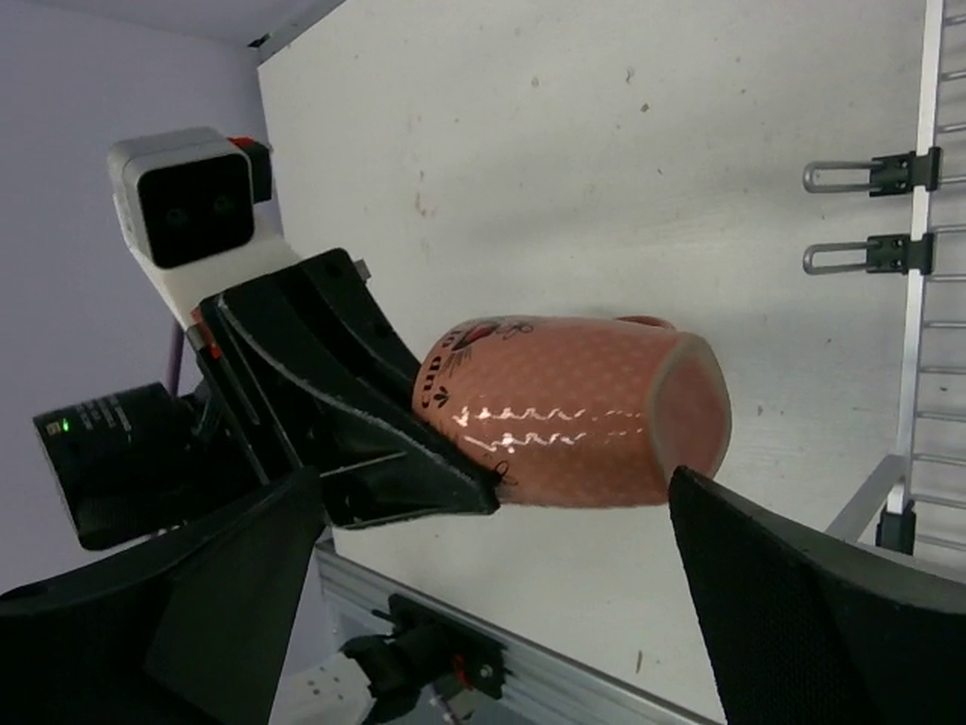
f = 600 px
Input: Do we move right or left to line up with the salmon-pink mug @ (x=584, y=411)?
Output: Right.
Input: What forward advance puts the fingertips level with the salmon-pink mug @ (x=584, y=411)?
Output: Around 0.5 in.
